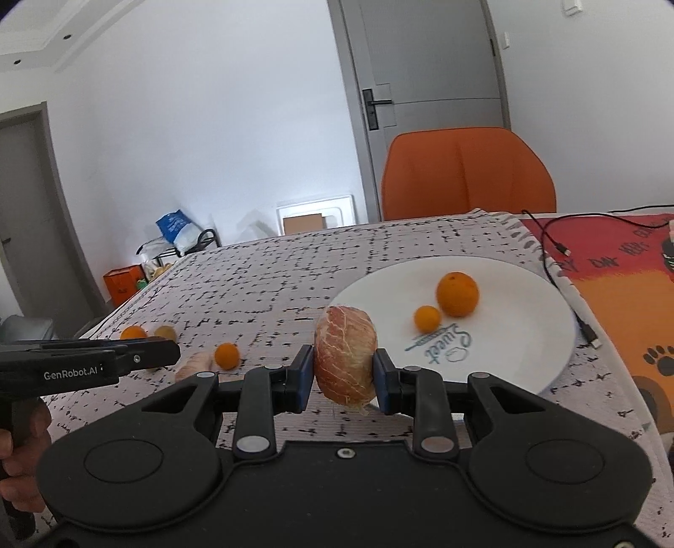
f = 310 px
[INFO] point (421, 177)-point (353, 348) closer to camera: point (353, 348)
[INFO] more remote of point (326, 76) and point (552, 346): point (326, 76)
[INFO] measured depth of point (329, 338) (cm): 13.0
[INFO] depth of point (348, 102) (cm): 150.3
[INFO] point (566, 126) depth (cm): 87.4
